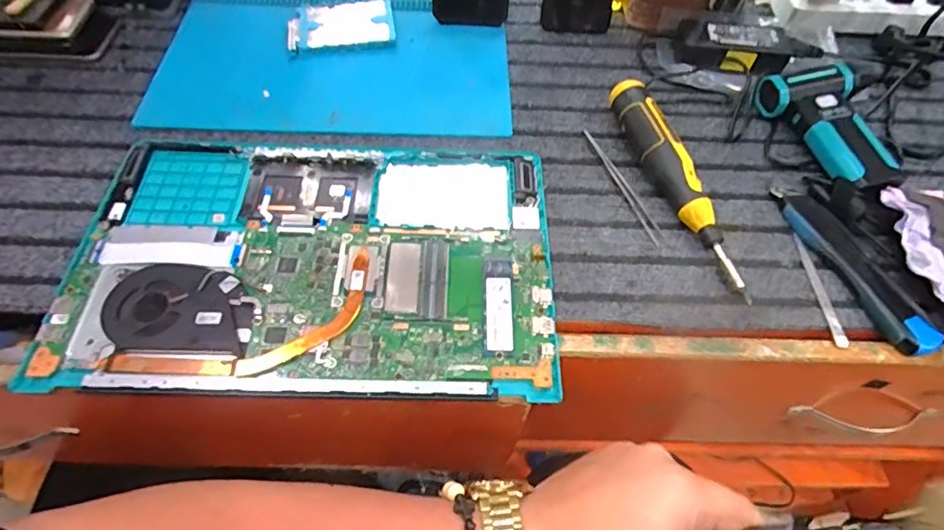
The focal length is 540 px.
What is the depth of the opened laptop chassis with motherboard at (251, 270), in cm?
41.6
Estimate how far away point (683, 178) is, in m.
0.44
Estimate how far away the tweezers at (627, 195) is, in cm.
47.4
